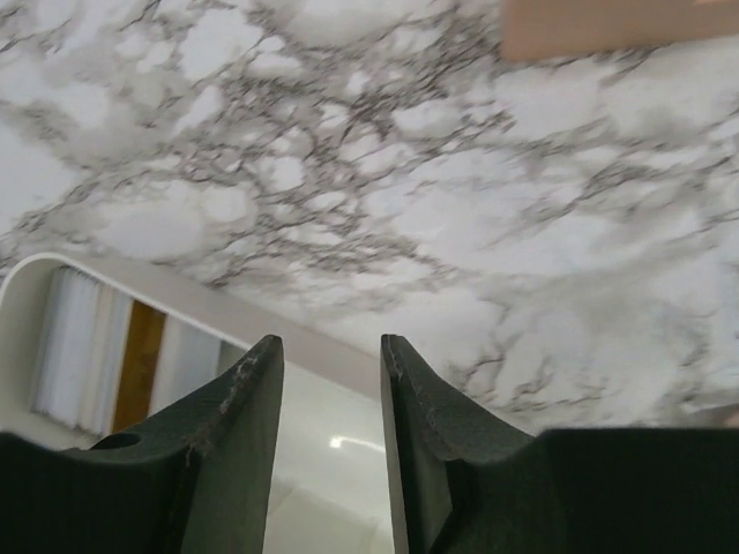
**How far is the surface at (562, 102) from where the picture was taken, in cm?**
The surface at (562, 102) has a depth from the camera of 27.7 cm.

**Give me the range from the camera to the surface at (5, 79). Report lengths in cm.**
In this image, the depth of the surface at (5, 79) is roughly 34.6 cm.

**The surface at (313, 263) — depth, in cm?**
From the lens, the surface at (313, 263) is about 30.4 cm away.

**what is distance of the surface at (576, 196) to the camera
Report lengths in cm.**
The distance between the lens and the surface at (576, 196) is 27.6 cm.

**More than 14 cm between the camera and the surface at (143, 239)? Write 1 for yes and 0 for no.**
1

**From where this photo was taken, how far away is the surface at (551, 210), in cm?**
The depth at the surface at (551, 210) is 27.9 cm.

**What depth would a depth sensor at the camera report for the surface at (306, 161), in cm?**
The depth at the surface at (306, 161) is 30.5 cm.

